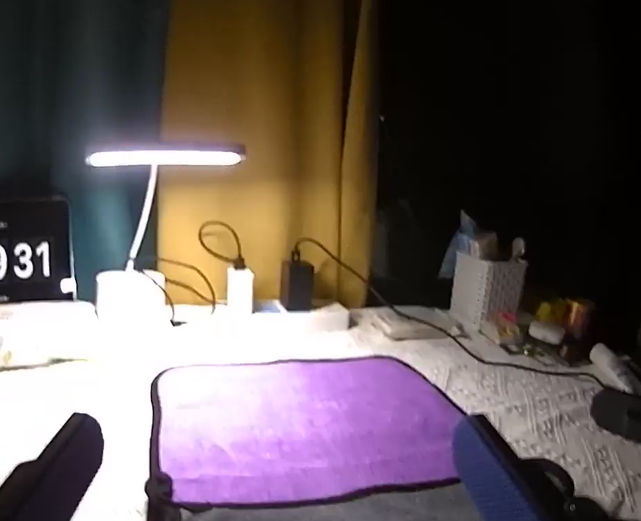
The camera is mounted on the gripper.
**Range to the spot at 418,45, in inches?**
~25.0 in.

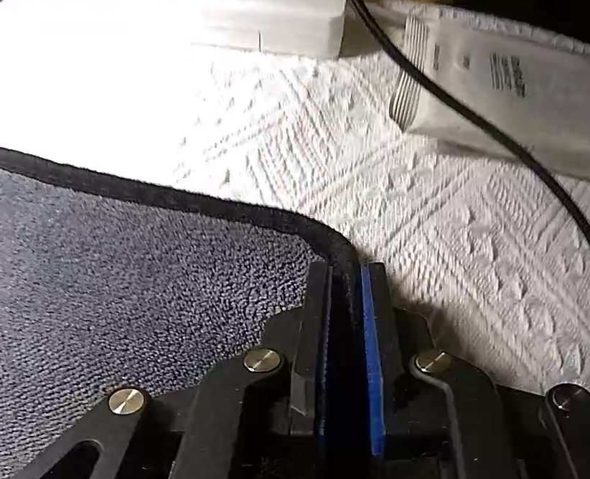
**Range to the spot at 550,361, in inches?**
~4.9 in.

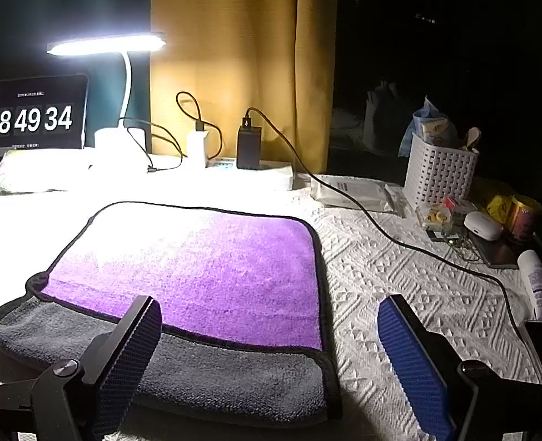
**Range to the spot at 73,185, in inches?**
~18.6 in.

